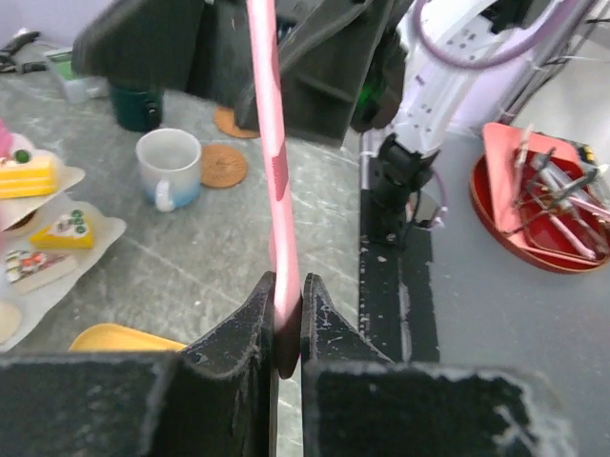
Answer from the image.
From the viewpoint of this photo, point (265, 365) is 7.0 cm away.
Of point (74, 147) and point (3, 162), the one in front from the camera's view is point (3, 162).
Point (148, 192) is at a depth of 61.4 cm.
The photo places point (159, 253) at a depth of 58.8 cm.
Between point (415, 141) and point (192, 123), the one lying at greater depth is point (192, 123).
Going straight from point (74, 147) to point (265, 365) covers 72.2 cm.
